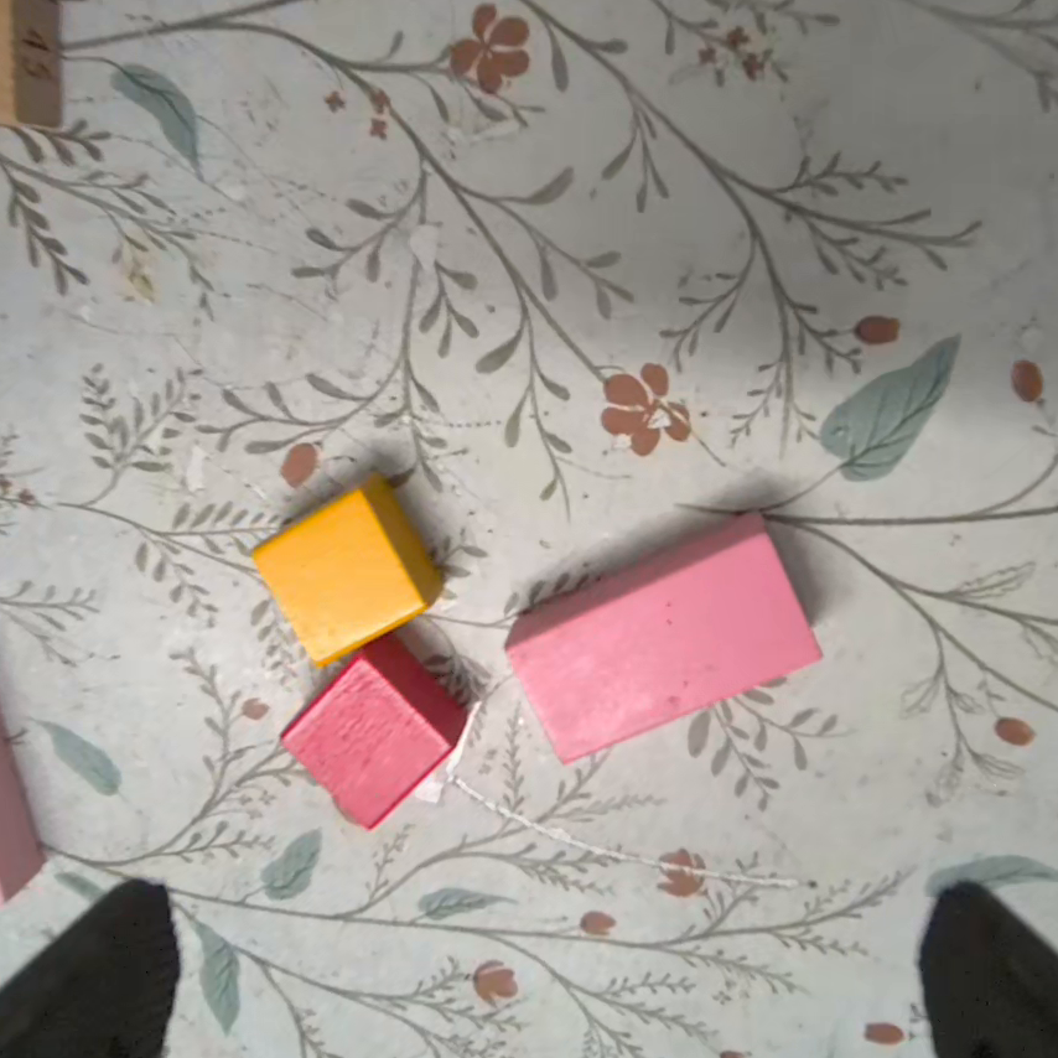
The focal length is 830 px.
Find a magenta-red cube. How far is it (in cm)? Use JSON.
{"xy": [374, 732], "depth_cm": 18.6}
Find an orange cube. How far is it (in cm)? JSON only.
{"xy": [347, 571], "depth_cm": 18.0}
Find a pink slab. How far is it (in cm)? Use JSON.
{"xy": [663, 636], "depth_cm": 17.2}
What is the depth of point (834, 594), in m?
0.181
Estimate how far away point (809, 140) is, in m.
0.164
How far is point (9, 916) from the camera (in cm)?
23.0
